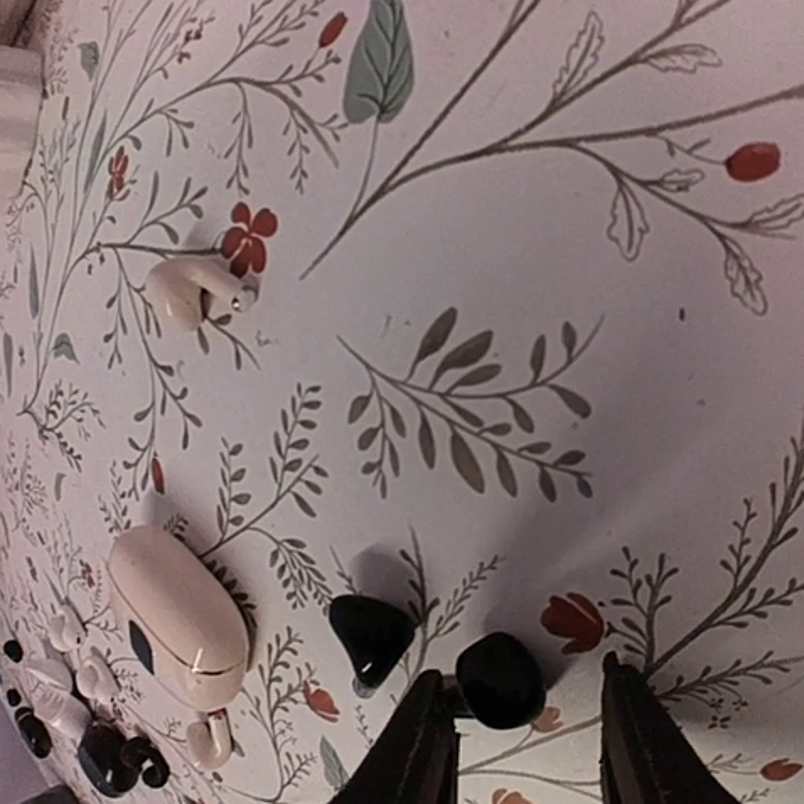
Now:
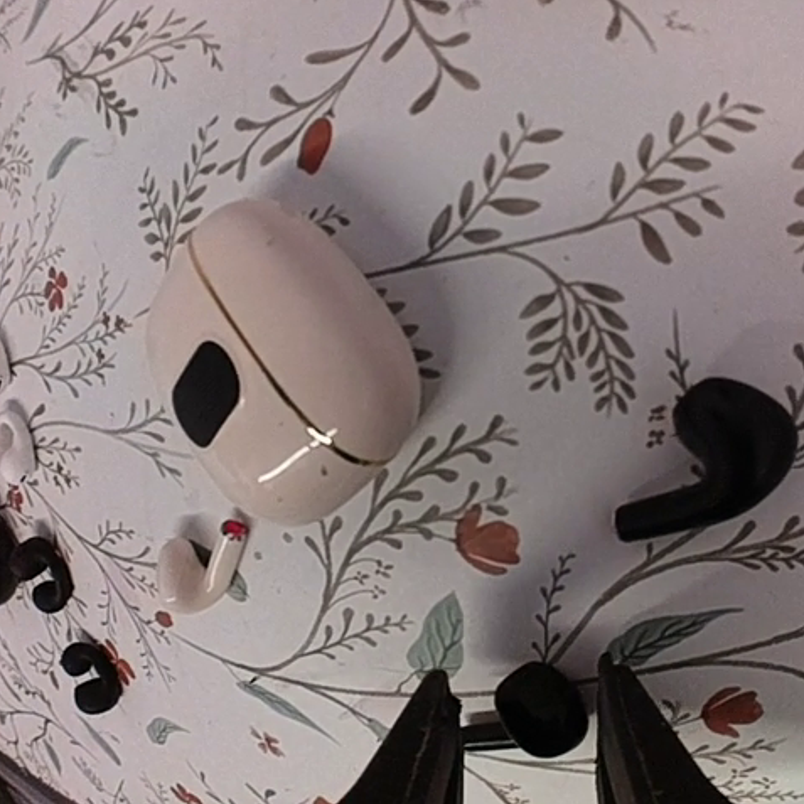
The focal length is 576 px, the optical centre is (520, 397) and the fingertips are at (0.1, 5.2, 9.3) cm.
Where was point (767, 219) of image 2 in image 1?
[349, 468]
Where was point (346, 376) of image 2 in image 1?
[188, 631]
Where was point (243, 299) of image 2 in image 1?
[134, 596]
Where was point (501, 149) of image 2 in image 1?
[223, 463]
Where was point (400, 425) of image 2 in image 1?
[238, 644]
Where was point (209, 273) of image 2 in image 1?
[118, 583]
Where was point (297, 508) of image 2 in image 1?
[212, 703]
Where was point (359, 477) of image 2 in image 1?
[222, 681]
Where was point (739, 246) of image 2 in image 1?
[342, 493]
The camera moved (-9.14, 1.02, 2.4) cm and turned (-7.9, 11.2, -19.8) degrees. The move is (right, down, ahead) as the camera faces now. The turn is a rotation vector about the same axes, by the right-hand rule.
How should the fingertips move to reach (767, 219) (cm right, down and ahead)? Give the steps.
In image 1: (349, 468)
Lens distortion: large, but it has little effect on this depth
Without the rotation = (349, 468) rotated by (7.9, -11.2, 19.8) degrees = (218, 304)
Shift in x = 218 - 767 = -549 px
Pixels from centre = 218 - 520 = -302 px
Depth = (focal length · move right - pixels from centre · move ahead) / shift = (576 · (-9.14) - (-302) · 2.4) / (-549) = (-5264.64 - (-724.8)) / (-549) = -4539.84 / (-549) = 8.3 cm
Right of the camera ≈ 3.9 cm
Down from the camera ≈ -2.8 cm
From the fingertips = (right, down, depth) - fingertips = (3.9, -2.8, 8.3) - (0.1, 5.2, 9.3) = (3.8, -8.0, -1.0) cm
Between the fingers? no
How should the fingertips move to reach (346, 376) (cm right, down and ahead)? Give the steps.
In image 1: (188, 631)
Lens distortion: too large to triangulate
Depth by eye ≈ 7.8 cm
Right of the camera = (x - centre x) · depth / focal length = (346 - 520) · 7.8 / 576 = -2.4 cm
Down from the camera = (y - centre y) · depth / focal length = (376 - 397) · 7.8 / 576 = -0.3 cm
From the fingertips = (right, down, depth) - fingertips = (-2.4, -0.3, 7.8) - (0.1, 5.2, 9.3) = (-2.5, -5.5, -1.5) cm
Between the fingers? no
